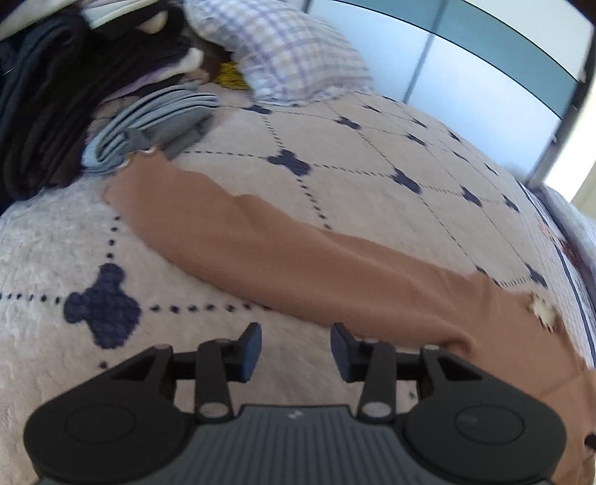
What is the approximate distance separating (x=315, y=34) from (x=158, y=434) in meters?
0.778

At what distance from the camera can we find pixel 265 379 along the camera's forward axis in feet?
0.533

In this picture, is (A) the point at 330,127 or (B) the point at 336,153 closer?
(B) the point at 336,153

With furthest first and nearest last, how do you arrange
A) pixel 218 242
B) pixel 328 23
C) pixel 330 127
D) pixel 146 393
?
pixel 328 23, pixel 330 127, pixel 218 242, pixel 146 393

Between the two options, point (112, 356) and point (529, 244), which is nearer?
point (112, 356)

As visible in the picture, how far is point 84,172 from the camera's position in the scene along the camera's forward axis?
0.805 feet

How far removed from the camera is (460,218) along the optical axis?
408mm

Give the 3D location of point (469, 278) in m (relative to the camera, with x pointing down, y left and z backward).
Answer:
(0.018, -0.199, -0.272)

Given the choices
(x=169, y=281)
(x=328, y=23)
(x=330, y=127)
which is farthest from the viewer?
(x=328, y=23)

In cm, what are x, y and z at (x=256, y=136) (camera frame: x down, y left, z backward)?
(-19.3, 6.0, -39.5)

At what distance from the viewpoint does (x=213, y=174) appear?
0.974 ft

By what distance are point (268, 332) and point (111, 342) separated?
10.9cm

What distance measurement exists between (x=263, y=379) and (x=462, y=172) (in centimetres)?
68.3

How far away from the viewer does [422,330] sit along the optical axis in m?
0.197

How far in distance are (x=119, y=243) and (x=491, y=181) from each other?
2.879ft

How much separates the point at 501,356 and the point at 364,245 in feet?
0.588

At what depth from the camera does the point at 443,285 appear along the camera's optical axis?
0.840 ft

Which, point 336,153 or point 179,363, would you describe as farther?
point 336,153

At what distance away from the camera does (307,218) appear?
11.18 inches

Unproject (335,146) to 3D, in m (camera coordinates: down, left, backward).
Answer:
(-0.200, -0.070, -0.448)

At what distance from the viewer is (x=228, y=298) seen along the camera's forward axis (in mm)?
199

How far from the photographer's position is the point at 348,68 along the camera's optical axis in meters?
0.732

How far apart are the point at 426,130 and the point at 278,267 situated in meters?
0.846
